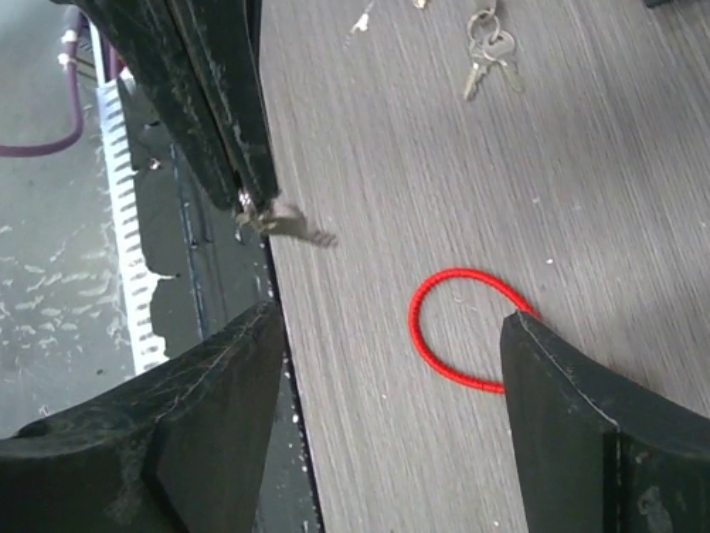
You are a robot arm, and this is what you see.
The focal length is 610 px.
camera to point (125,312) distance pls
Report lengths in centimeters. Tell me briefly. Relative to the camera, point (125,312) sits at a depth of 46.4 centimeters.
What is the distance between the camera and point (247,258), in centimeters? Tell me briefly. Point (247,258) sits 42.0 centimeters from the camera.
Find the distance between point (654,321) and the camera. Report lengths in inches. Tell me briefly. Measured from the camera, point (654,321) is 11.8 inches away.
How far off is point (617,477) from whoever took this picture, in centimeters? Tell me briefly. The distance between the lens and point (617,477) is 6.6 centimeters.
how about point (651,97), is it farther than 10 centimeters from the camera Yes
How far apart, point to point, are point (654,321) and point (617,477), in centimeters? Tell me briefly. As the crow flies, point (654,321) to point (617,477) is 26.4 centimeters.
